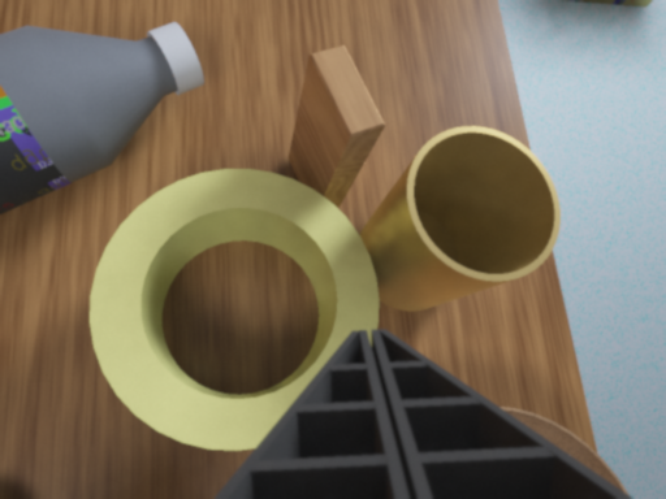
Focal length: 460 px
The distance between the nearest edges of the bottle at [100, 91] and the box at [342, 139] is 4.9 centimeters.
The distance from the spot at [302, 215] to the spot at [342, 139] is 3.8 centimeters.
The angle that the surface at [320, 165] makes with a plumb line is 0 degrees.
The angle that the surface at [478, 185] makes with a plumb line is 1 degree.
